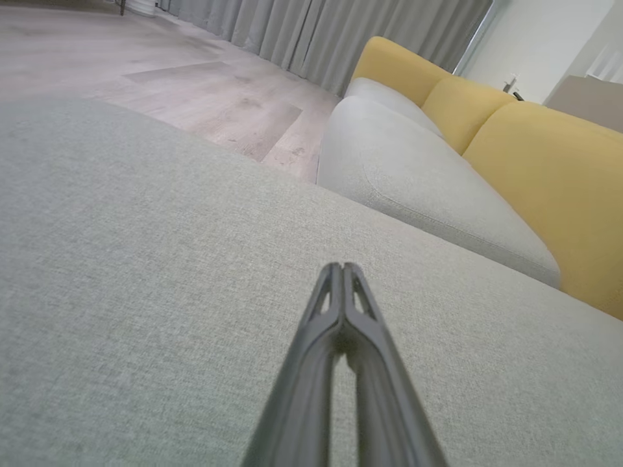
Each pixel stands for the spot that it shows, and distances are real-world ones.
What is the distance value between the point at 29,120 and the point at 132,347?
0.257 metres

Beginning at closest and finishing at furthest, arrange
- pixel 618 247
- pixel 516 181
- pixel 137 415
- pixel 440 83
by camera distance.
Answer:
pixel 137 415, pixel 618 247, pixel 516 181, pixel 440 83

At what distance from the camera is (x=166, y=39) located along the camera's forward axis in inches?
89.72

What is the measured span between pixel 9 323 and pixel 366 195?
546 mm

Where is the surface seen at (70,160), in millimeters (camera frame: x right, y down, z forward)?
(-185, -56, 258)

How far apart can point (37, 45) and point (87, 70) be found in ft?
0.791

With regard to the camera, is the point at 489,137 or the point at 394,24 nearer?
the point at 489,137

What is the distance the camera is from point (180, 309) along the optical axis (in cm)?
18.0

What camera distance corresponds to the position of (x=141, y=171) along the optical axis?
279 mm

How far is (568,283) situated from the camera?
70.5cm

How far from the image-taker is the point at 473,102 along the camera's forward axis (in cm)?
165.6

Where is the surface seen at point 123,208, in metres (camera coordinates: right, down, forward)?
(-0.130, -0.017, 0.231)

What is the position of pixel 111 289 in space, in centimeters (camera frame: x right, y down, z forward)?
(-10.6, 3.0, 17.6)

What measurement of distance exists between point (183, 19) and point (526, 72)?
305.2 cm

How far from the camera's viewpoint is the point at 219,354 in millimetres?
166

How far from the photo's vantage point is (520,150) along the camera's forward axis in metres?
1.110

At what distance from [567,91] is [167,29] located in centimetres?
272.8

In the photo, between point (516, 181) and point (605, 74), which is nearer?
point (516, 181)

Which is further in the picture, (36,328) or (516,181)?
(516,181)

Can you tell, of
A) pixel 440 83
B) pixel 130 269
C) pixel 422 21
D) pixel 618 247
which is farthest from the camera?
pixel 422 21

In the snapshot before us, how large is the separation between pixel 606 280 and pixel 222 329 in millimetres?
836

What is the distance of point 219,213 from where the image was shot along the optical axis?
265 mm

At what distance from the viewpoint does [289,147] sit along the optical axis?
1.566 metres
